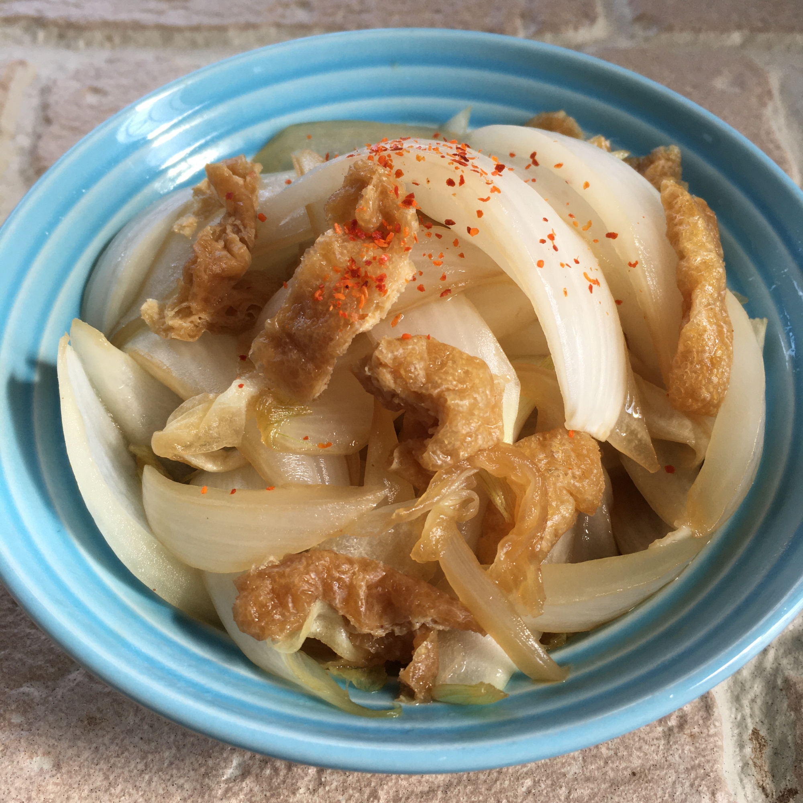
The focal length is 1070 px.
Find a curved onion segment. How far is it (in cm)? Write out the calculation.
Position in the image: (519, 255)
Edge pixels: (388, 143), (625, 377)
Span in pixels = √((625 − 388)² + (377 − 143)²) = 333 px
Actual span ≈ 6.5 cm
Depth = focal length × actual span / span in pixels = 1070 × 6.5 / 333 = 20.9 cm
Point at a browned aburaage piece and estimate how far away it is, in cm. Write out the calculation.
Position in the image: (351, 597)
Edge pixels: (237, 590), (473, 619)
Span in pixels = √((473 − 237)² + (619 − 590)²) = 238 px
Actual span ≈ 4.4 cm
Depth = focal length × actual span / span in pixels = 1070 × 4.4 / 238 = 19.8 cm
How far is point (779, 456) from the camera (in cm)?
21.8
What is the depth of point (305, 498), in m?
0.201
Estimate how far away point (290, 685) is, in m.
0.199
